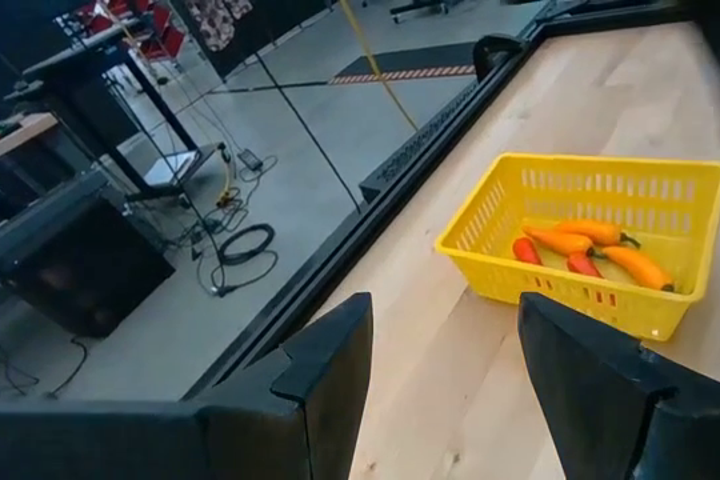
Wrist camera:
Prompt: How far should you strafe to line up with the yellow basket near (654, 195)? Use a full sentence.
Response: I need to move sideways to line up with the yellow basket near (654, 195), and the move is 15.4 centimetres right.

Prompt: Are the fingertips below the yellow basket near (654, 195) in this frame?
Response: Yes.

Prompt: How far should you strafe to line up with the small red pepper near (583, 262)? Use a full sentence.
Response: I need to move sideways to line up with the small red pepper near (583, 262), and the move is 11.0 centimetres right.

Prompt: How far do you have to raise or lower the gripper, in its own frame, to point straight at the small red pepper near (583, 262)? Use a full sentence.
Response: The gripper's vertical error to the small red pepper near (583, 262), expressed in its own frame, is 5.8 centimetres down.

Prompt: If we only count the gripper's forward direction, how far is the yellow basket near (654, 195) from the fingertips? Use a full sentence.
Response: Counting only the direction the gripper points, the yellow basket near (654, 195) is ahead of the jaw tips by 18.5 centimetres.

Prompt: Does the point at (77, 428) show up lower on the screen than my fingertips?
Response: Yes.

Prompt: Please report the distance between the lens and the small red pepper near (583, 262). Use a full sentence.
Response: The camera is separated from the small red pepper near (583, 262) by 29.7 centimetres.

